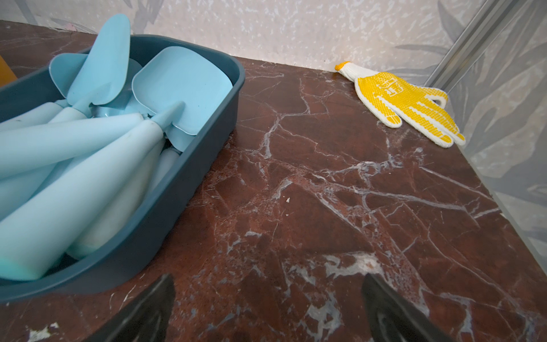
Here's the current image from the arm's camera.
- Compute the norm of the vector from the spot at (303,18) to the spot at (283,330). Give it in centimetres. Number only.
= 42.4
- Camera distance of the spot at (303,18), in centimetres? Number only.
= 34.7
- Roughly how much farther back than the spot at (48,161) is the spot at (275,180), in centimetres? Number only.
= 8.0
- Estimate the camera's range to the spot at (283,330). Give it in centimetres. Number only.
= 13.7
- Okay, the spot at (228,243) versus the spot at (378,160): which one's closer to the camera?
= spot at (228,243)
